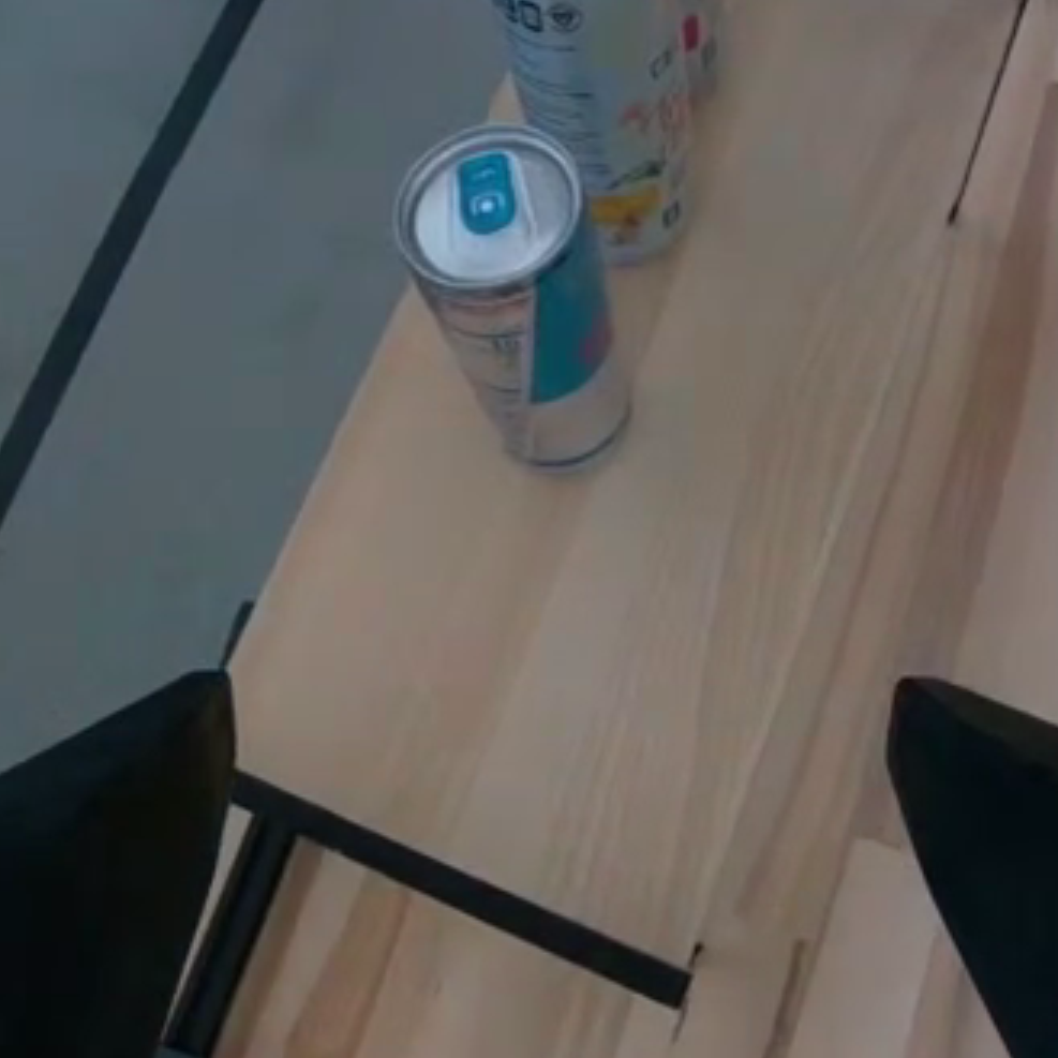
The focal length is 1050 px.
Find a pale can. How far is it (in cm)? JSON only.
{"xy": [593, 14], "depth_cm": 28.4}
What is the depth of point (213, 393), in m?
1.636
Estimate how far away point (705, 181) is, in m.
0.418
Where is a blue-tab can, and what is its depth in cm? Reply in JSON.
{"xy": [493, 220], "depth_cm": 27.6}
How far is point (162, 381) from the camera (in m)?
1.667
